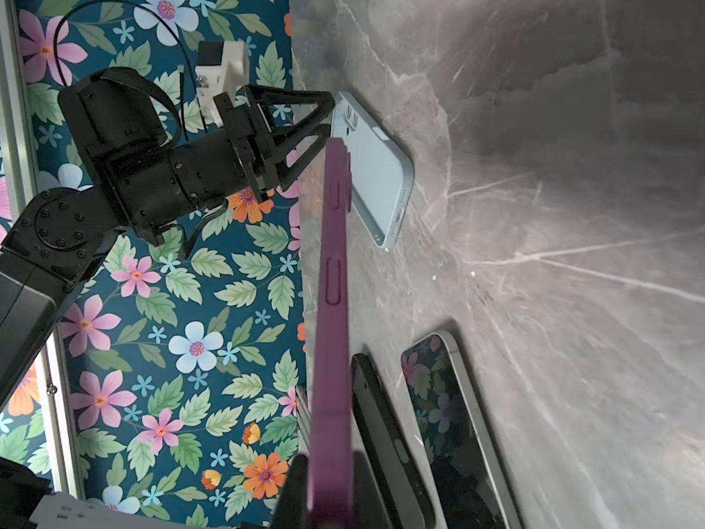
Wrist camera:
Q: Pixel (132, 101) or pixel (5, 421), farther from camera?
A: Out of pixel (132, 101) and pixel (5, 421), the one further from the camera is pixel (5, 421).
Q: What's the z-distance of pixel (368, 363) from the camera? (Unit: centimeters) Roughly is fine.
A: Seen from the camera, pixel (368, 363) lies at a depth of 38 centimetres.
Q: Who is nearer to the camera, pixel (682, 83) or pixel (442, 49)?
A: Pixel (682, 83) and pixel (442, 49) differ in depth, and the closer of them is pixel (682, 83).
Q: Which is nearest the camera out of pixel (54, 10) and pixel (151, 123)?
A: In the comparison between pixel (54, 10) and pixel (151, 123), the closer to the camera is pixel (151, 123).
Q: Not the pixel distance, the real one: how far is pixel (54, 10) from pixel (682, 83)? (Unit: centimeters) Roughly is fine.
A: The segment joining pixel (54, 10) and pixel (682, 83) has a length of 71 centimetres.
